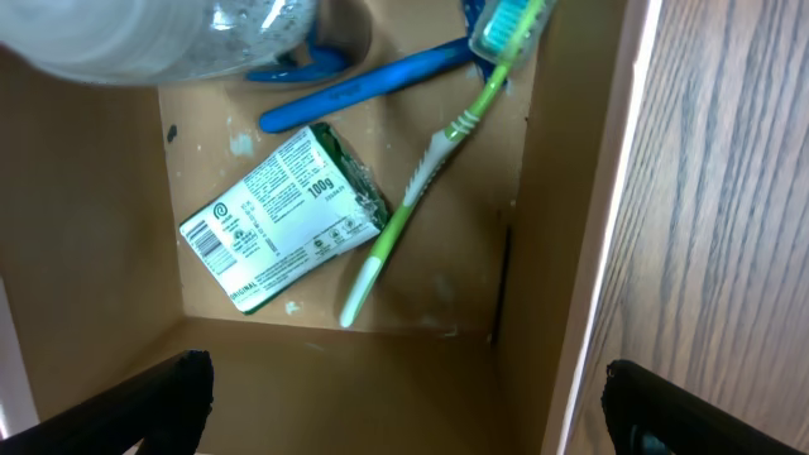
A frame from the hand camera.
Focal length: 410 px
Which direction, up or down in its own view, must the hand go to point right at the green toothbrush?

up

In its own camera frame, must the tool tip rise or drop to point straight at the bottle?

up

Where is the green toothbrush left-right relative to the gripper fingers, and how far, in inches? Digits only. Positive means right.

+1.5

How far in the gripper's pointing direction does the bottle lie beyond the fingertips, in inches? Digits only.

0.7

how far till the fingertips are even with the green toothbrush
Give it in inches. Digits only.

4.2

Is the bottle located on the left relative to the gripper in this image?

yes

